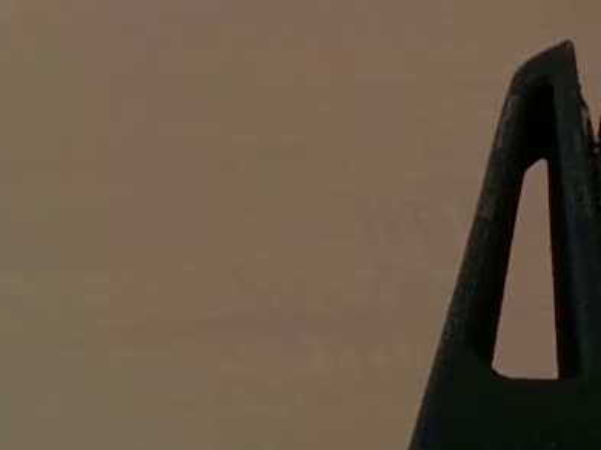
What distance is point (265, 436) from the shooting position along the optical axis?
0.912 ft

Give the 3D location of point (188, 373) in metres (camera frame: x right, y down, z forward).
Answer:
(-0.029, 0.040, 0.292)

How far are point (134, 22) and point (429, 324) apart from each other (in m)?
0.133

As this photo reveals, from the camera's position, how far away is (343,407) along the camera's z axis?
0.915 ft

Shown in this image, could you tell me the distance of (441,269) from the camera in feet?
0.948

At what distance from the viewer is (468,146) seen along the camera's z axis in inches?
11.76

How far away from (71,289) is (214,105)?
6.7 centimetres

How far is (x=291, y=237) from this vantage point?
30.1 cm

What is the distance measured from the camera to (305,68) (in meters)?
0.314

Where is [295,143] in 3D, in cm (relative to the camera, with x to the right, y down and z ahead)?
(-0.1, -2.5, 30.8)

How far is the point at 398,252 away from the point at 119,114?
0.317 feet

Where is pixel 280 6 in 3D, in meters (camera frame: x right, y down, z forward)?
(-0.006, -0.069, 0.320)

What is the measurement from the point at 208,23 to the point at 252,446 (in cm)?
13.0

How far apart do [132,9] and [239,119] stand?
5.1 cm

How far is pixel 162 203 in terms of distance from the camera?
1.019ft

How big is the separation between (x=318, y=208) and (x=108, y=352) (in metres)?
0.070

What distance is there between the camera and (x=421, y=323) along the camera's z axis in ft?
0.940

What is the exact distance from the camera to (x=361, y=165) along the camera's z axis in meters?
0.303
